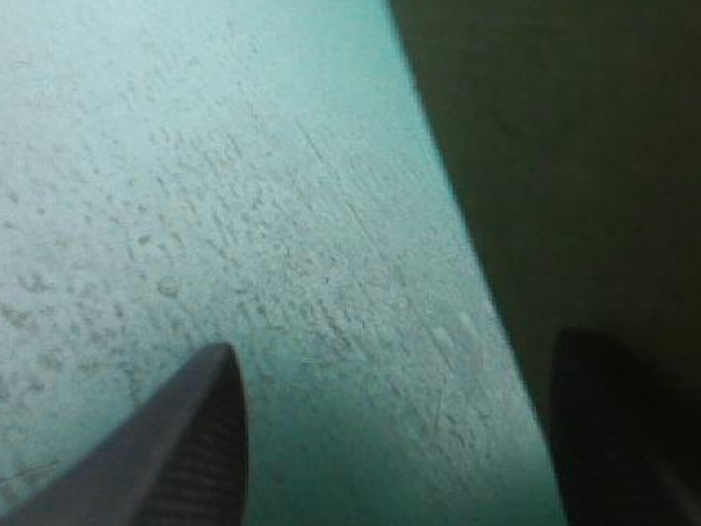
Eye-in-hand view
Input: Which is the far one, point (36, 518) or point (579, 386)?
Output: Point (579, 386).
